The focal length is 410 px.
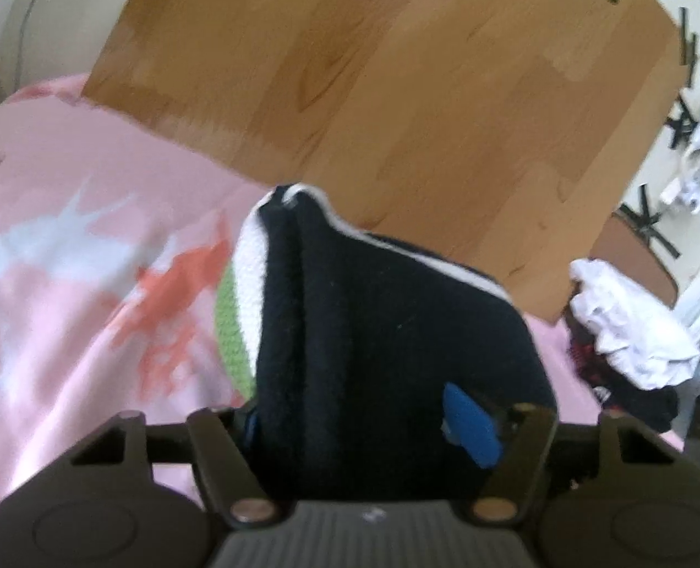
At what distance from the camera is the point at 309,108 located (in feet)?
1.568

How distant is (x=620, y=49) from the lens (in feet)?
1.408

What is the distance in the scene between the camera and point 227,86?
452 mm

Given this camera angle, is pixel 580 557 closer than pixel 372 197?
Yes

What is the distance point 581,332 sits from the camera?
1.691ft

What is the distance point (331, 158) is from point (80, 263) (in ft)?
1.184

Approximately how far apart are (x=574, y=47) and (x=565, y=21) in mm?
40

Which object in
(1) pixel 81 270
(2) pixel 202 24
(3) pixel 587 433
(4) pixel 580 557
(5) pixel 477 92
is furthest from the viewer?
(5) pixel 477 92

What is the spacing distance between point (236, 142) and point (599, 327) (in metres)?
0.538

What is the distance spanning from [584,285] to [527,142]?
0.225m

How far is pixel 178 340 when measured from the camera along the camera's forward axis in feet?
0.698

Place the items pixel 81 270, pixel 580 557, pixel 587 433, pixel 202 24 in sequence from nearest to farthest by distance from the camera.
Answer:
pixel 580 557, pixel 587 433, pixel 81 270, pixel 202 24

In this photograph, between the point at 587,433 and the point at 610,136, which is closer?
the point at 587,433

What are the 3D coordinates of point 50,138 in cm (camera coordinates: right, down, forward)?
(-29.9, -14.3, 30.7)

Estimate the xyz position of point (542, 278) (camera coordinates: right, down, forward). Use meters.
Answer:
(0.299, -0.009, 0.591)

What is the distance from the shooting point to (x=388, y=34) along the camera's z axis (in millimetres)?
428

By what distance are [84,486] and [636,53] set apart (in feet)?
2.351

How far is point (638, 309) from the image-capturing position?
1.548 ft

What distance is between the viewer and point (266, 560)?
1.80 inches

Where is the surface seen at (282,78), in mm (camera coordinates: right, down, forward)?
(-86, -251, 454)

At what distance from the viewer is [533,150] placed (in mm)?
510

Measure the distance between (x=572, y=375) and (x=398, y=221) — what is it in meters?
0.317

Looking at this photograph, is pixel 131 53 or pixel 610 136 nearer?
pixel 131 53
